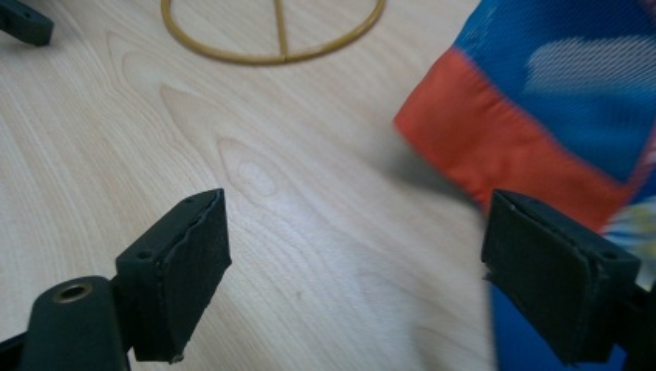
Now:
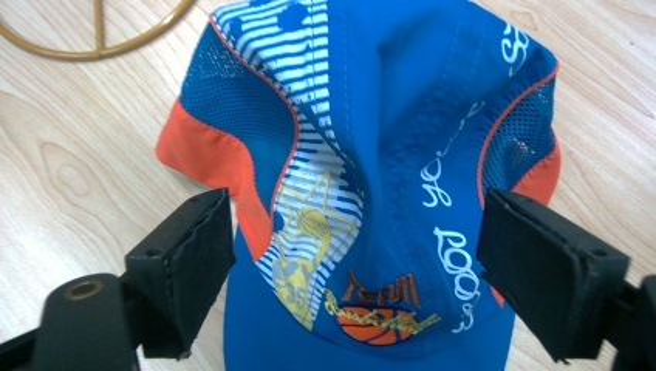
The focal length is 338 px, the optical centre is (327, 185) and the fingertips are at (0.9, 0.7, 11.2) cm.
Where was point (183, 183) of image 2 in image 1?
[396, 182]
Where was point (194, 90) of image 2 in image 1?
[500, 22]
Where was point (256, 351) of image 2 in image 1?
out of view
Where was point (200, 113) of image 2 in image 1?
[491, 60]
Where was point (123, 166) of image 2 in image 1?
[318, 163]
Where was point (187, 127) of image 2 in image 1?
[463, 83]
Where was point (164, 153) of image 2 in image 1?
[411, 123]
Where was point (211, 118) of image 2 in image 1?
[506, 67]
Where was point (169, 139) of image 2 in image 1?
[426, 105]
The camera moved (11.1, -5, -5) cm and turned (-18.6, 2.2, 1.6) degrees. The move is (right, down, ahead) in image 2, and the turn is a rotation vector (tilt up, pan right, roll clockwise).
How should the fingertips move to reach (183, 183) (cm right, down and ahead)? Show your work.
Same point in image 1: (396, 182)
Lens distortion: small
Corrected for the turn = (396, 182) rotated by (18.6, -2.2, -1.6) degrees = (384, 66)
Shift in x = 384 - 183 = 201 px
Pixels from centre = 384 - 327 = 57 px
Depth = (focal length * move right - pixels from centre * move ahead) / shift = (338 * 11.1 - 57 * (-5)) / 201 = (3751.8 - (-285)) / 201 = 4036.8 / 201 = 20.1 cm
Right of the camera = (x - centre x) * depth / focal length = (183 - 327) * 20.1 / 338 = -8.6 cm
Down from the camera = (y - centre y) * depth / focal length = (183 - 185) * 20.1 / 338 = -0.1 cm
From the fingertips = (right, down, depth) - fingertips = (-8.6, -0.1, 20.1) - (0.9, 0.7, 11.2) = (-9.5, -0.8, 8.9) cm
Between the fingers? no
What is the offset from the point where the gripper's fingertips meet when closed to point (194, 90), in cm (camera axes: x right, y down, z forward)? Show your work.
Same point in image 1: (500, 22)
Lens distortion: small
Corrected for the turn = (500, 22) rotated by (18.6, -2.2, -1.6) degrees = (518, -146)
Shift in x = 518 - 194 = 324 px
Pixels from centre = 518 - 327 = 191 px
Depth = (focal length * move right - pixels from centre * move ahead) / shift = (338 * 11.1 - 191 * (-5)) / 324 = (3751.8 - (-955)) / 324 = 4706.8 / 324 = 14.5 cm
Right of the camera = (x - centre x) * depth / focal length = (194 - 327) * 14.5 / 338 = -5.7 cm
Down from the camera = (y - centre y) * depth / focal length = (90 - 185) * 14.5 / 338 = -4.1 cm
From the fingertips = (right, down, depth) - fingertips = (-5.7, -4.1, 14.5) - (0.9, 0.7, 11.2) = (-6.6, -4.8, 3.3) cm
Between the fingers? no
